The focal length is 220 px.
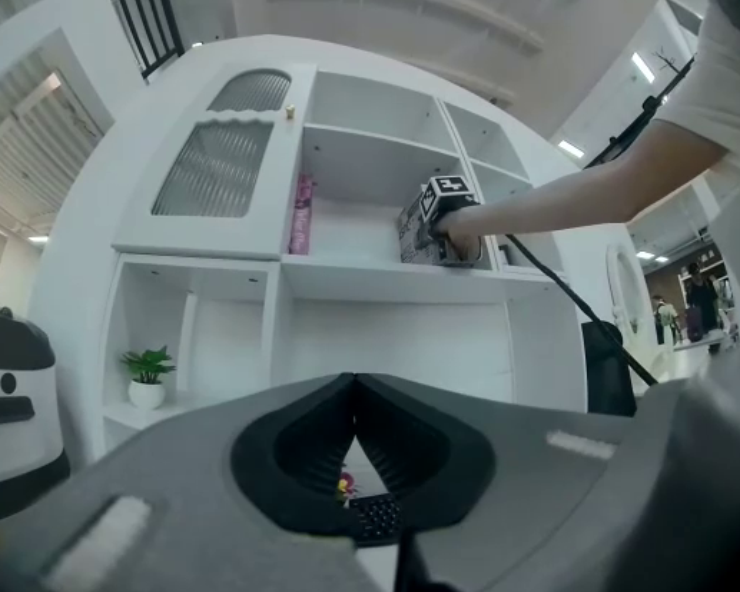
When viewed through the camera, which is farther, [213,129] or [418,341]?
[418,341]

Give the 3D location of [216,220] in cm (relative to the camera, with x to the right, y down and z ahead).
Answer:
(-22.7, -10.9, 26.3)

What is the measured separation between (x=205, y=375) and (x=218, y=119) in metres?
0.587

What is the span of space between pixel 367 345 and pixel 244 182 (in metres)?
0.450

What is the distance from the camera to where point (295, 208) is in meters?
0.401

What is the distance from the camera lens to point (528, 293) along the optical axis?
1.815 ft

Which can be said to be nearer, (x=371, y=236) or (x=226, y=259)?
(x=226, y=259)

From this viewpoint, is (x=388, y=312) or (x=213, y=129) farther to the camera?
(x=388, y=312)

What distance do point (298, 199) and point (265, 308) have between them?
10.26 inches

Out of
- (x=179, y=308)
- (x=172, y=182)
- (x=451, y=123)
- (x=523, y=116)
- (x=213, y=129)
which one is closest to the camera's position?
(x=172, y=182)

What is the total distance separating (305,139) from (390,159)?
0.210m

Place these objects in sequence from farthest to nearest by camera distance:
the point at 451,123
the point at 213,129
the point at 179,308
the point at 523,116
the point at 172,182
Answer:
the point at 523,116
the point at 451,123
the point at 179,308
the point at 213,129
the point at 172,182

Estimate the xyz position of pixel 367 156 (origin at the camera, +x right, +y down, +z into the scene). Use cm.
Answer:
(-0.2, -33.7, 46.0)

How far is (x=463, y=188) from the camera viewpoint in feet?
1.173

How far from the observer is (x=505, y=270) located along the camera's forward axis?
0.409 meters

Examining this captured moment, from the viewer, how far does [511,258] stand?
0.647 m

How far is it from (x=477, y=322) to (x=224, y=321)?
28.05 inches

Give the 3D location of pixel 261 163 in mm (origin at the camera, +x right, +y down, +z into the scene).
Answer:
(-187, -229, 305)

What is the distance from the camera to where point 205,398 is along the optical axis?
1.361 feet

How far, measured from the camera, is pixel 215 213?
269 mm

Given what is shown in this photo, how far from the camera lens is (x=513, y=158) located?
59.0cm

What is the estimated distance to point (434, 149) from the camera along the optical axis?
0.448m

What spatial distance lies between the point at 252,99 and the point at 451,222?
528 millimetres
